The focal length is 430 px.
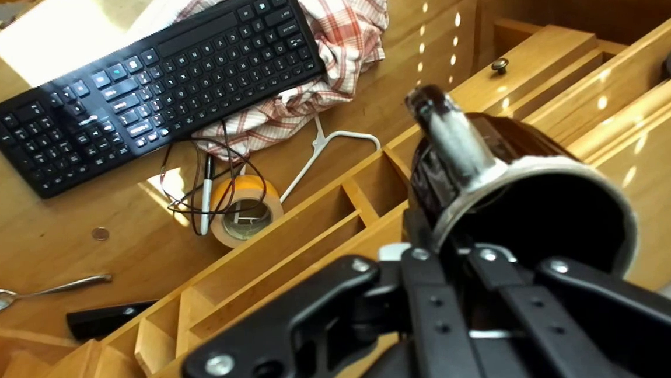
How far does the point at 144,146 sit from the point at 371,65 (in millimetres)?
368

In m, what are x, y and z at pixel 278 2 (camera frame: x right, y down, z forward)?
(-0.076, -0.250, 0.580)

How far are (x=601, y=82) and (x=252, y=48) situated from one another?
0.427 metres

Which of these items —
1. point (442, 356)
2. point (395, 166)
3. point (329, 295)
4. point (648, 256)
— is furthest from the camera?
point (395, 166)

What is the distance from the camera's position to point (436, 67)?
73.1 cm

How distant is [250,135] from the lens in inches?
26.47

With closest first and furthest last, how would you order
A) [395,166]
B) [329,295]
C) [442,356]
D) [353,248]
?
[442,356], [329,295], [353,248], [395,166]

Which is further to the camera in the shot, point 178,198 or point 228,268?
point 178,198

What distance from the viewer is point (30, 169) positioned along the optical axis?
2.001ft

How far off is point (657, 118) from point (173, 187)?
2.104 feet

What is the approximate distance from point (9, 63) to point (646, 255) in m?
0.788

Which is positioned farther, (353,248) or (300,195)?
(300,195)

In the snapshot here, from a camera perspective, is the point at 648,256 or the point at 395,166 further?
the point at 395,166

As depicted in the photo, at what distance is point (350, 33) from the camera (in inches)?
23.85

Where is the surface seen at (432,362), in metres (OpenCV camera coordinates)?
(0.017, 0.031, 0.075)

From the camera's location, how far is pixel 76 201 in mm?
673

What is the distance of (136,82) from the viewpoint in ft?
1.934

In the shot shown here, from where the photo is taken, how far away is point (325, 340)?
108 mm

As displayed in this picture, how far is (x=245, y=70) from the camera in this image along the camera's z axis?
606mm

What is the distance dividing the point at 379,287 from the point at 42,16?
633 mm

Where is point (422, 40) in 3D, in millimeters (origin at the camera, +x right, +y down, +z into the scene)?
(143, -244, 701)

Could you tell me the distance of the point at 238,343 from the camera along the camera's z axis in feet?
0.295
